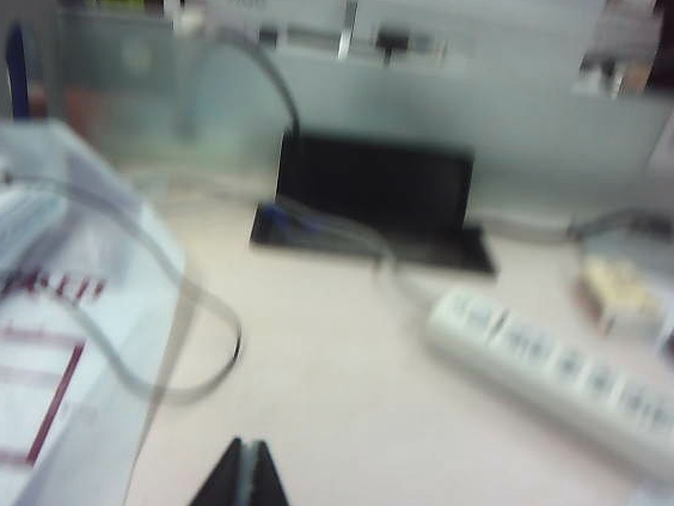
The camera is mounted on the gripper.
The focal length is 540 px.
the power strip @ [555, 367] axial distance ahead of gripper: 24.3 cm
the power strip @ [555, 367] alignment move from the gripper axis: right: 19.5 cm / down: 20.5 cm
